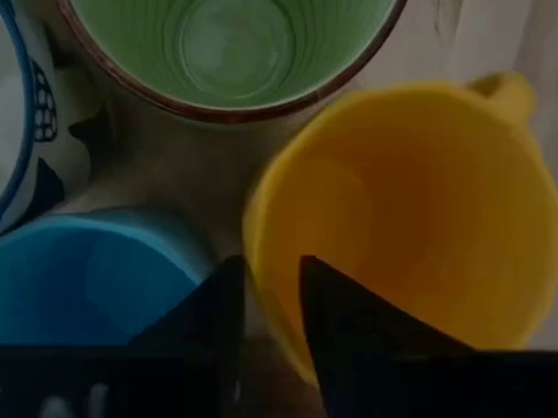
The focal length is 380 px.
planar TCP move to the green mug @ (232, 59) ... 1.6cm to the left, 6.1cm up.
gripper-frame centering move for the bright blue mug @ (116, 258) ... 7.6cm to the left, 3.5cm down.
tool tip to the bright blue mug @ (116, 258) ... 11.5cm.
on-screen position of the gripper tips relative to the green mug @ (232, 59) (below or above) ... Below.
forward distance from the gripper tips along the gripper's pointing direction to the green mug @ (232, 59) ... 10.8cm.
